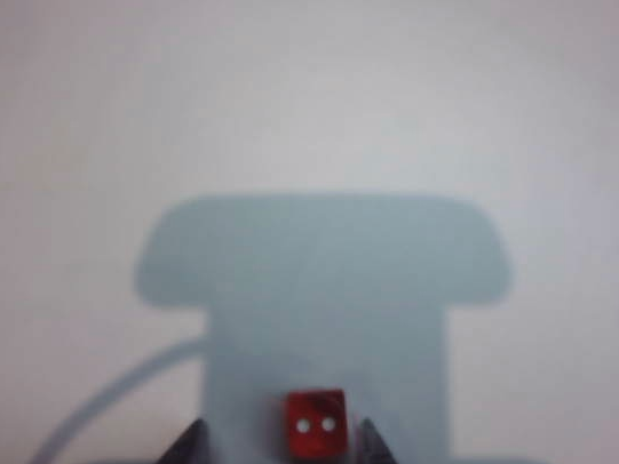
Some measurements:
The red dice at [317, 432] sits 0.4 inches from the gripper's fingertips.
